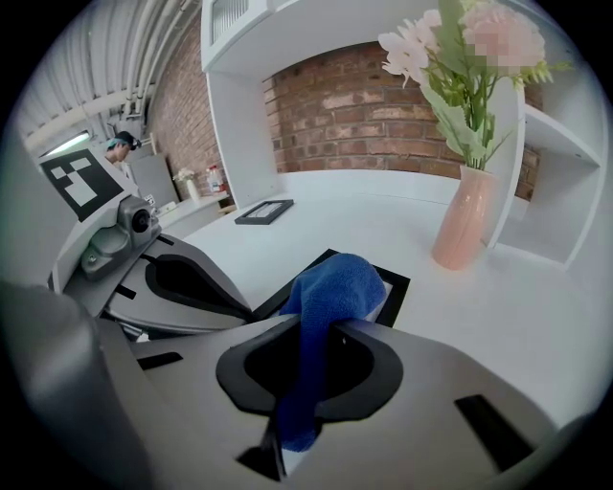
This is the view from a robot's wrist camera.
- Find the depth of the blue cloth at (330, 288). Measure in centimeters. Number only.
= 9.9
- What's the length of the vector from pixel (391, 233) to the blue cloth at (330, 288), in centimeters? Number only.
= 19.8
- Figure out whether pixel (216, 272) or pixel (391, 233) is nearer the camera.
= pixel (216, 272)
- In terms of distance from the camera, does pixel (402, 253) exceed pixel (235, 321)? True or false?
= True.
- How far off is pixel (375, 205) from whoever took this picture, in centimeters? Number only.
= 36.4
